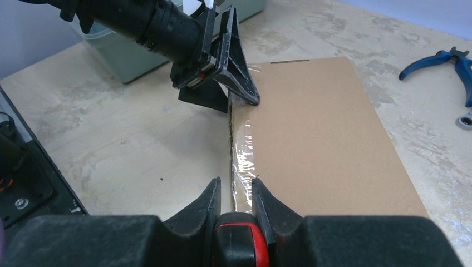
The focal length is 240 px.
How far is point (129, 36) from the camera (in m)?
0.249
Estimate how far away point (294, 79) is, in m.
0.347
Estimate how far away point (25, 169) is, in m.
0.339
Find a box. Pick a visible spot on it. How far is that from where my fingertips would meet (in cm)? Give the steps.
Where the fingertips would meet: pixel (237, 179), depth ≈ 14.8 cm
Box: pixel (310, 140), depth ≈ 27.9 cm
Forward = object depth - fingertip depth = 27.9 - 14.8 = 13.1 cm
Right of the fingertips ≈ 8.2 cm
Down from the fingertips ≈ -2.2 cm
Straight-line distance = √(forward² + right² + down²) = √(13.1² + 8.2² + (-2.2)²) = 15.6 cm
